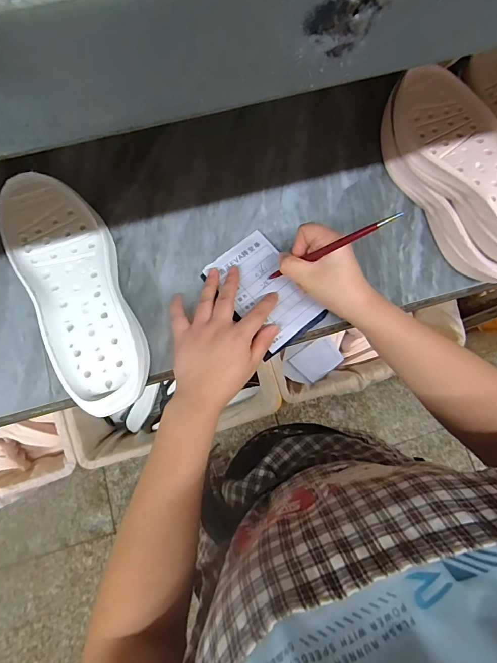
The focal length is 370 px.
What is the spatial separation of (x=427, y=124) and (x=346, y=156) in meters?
0.095

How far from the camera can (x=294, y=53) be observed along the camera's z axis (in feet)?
0.239

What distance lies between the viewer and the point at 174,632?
0.286m

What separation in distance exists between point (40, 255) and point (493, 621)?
1.570ft

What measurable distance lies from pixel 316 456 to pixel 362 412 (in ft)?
3.152

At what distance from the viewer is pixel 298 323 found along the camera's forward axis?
0.424 meters

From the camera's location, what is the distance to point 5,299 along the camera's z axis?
0.432 metres

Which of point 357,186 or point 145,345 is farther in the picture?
point 357,186

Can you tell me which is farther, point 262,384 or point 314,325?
point 262,384

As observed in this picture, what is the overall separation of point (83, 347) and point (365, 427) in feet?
3.819

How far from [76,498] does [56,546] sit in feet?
0.494

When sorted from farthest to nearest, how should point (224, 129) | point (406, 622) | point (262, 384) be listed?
1. point (262, 384)
2. point (224, 129)
3. point (406, 622)

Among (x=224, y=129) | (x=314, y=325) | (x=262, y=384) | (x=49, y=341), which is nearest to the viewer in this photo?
(x=49, y=341)

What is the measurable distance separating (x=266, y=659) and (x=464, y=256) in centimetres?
41.6

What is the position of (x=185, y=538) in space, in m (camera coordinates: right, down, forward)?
(-0.054, 0.177, 0.323)

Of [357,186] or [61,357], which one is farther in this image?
[357,186]

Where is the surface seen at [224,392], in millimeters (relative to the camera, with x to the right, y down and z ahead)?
(-24, 62, 378)

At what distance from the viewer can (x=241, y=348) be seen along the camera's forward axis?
39.0 cm

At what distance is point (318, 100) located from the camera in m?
0.493

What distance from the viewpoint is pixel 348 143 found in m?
0.483

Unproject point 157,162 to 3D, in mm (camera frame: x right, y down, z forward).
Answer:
(-115, -212, 470)

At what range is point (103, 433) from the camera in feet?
2.967

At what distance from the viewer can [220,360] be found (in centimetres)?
37.9
